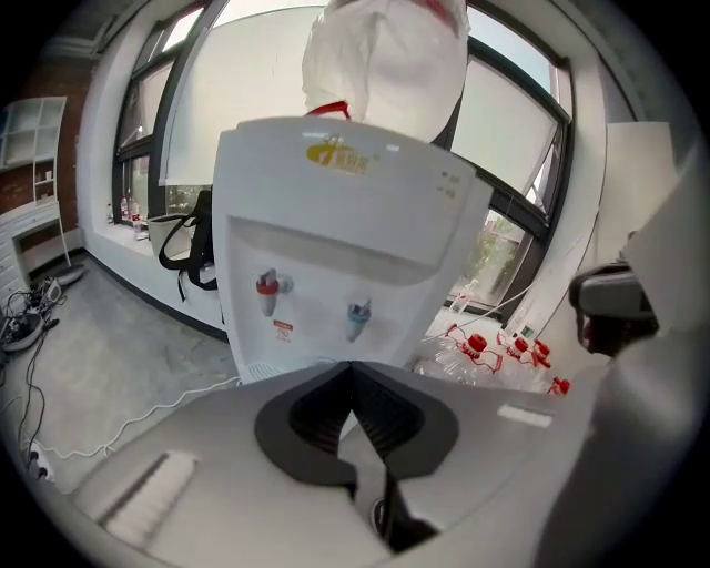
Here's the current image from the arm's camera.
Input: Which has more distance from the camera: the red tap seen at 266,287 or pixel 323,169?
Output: The red tap seen at 266,287
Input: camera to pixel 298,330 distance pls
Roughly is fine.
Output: 24 centimeters
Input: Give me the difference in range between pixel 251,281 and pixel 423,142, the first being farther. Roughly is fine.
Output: 9 centimeters
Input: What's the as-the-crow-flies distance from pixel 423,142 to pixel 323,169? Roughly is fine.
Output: 9 centimeters
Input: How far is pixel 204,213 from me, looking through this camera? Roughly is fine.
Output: 51 centimeters
